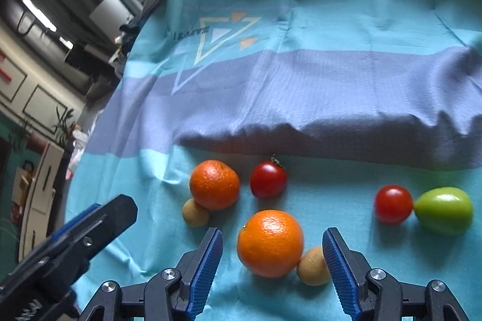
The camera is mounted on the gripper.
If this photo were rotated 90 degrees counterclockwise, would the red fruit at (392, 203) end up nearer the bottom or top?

top

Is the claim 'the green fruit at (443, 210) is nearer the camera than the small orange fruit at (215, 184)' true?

yes

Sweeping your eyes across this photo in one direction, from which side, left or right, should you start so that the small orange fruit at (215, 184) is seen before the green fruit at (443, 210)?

left

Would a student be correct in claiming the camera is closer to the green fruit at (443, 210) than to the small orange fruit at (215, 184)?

yes

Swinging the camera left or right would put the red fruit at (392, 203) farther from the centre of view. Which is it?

left

